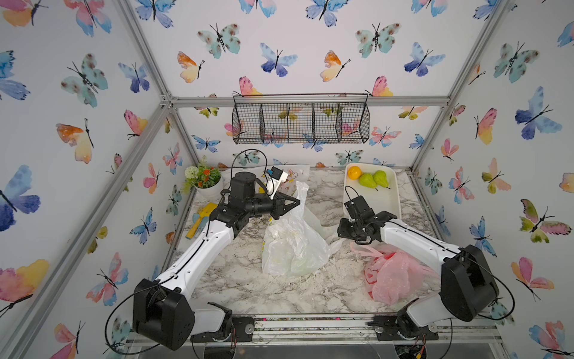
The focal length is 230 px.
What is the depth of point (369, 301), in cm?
81.2
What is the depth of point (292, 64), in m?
0.86
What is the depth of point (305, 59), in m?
0.85
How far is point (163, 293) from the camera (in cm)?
43.3
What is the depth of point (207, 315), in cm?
56.3
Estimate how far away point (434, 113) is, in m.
1.02
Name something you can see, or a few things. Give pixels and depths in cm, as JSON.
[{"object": "black wire basket", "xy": [327, 118], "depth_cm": 99.9}, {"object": "potted flower plant", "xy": [205, 179], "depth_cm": 98.5}]
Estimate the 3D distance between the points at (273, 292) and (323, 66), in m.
0.88
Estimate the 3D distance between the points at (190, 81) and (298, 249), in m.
0.79
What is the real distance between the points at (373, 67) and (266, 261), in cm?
85.1
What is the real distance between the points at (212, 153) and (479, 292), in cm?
116.5
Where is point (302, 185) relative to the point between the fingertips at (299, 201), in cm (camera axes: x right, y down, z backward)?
0.9, -5.1, -3.7
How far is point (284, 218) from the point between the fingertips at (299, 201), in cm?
8.2
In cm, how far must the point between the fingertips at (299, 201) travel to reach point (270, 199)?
10.8
